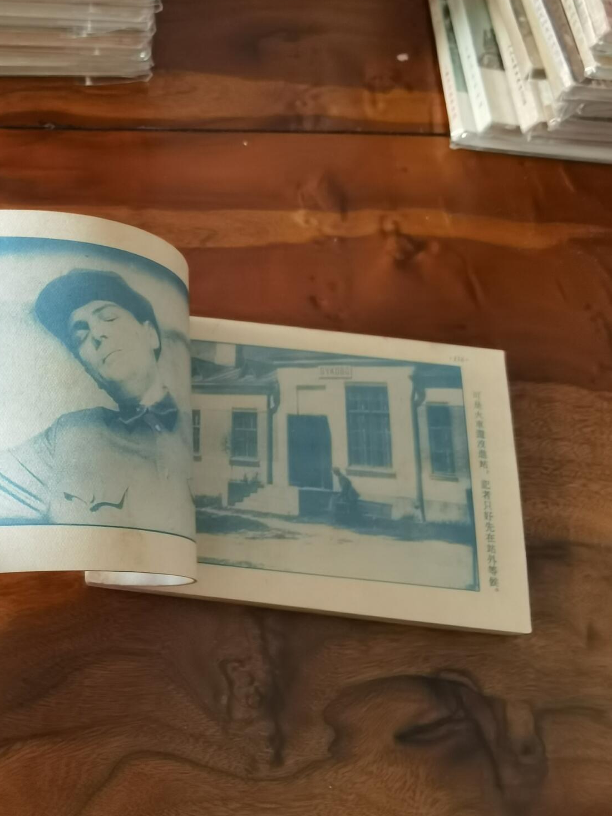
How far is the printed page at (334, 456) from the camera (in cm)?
24.9
